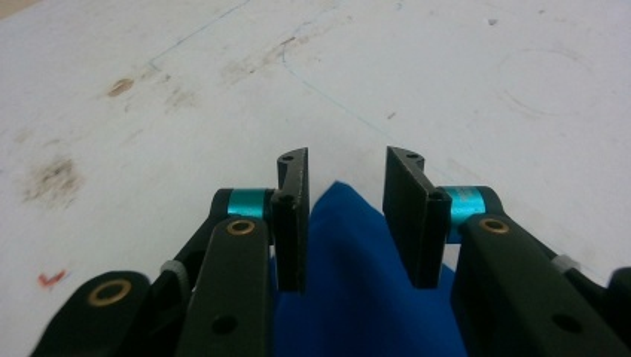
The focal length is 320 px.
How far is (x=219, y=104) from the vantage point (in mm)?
182

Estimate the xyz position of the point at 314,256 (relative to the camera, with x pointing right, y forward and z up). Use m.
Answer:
(0.000, 0.120, -0.029)

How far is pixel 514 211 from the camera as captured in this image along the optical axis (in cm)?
13.7

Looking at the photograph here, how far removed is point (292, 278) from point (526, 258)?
0.172 feet

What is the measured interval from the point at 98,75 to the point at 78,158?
2.56 inches

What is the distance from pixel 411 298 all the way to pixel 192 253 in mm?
69

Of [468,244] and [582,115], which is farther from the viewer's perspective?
[582,115]

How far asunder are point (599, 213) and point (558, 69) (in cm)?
8.7

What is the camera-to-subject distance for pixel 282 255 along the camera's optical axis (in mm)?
82

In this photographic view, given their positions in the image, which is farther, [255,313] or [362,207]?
[362,207]

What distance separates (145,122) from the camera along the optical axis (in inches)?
7.07

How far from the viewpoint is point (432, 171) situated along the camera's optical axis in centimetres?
15.0

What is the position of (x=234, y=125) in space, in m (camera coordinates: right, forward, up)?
(-0.043, 0.173, 0.028)

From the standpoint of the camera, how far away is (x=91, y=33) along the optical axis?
227 millimetres

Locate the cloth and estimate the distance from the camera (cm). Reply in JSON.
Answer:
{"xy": [350, 283], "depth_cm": 11.1}

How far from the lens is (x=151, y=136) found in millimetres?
174

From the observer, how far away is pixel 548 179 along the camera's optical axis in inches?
5.64

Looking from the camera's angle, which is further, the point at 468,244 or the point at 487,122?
the point at 487,122
